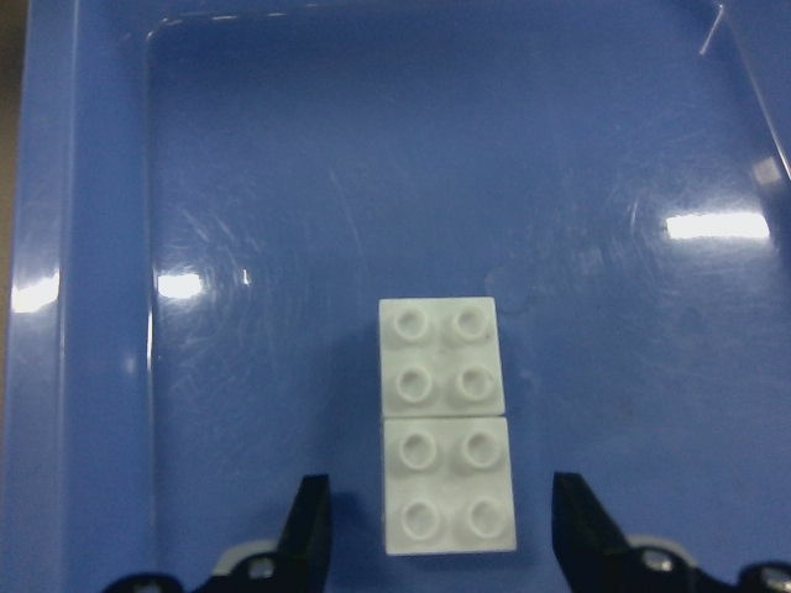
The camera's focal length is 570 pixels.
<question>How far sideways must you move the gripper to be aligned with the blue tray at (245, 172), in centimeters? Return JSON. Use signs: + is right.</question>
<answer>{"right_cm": -6.2}</answer>
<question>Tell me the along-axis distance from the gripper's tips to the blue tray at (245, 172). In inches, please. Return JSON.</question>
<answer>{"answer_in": 1.5}</answer>
